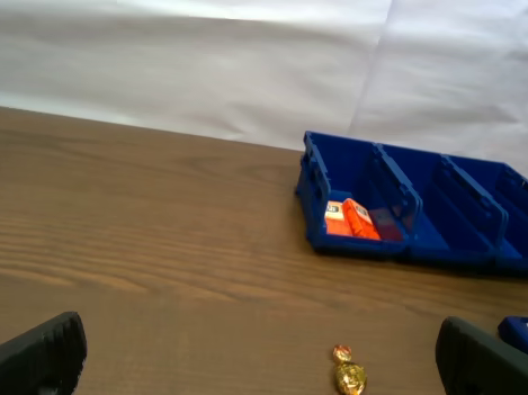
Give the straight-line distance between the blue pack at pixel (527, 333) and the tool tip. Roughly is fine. about 13 inches
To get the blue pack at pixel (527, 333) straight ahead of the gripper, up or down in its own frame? down
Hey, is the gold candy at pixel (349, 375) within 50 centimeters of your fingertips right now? yep
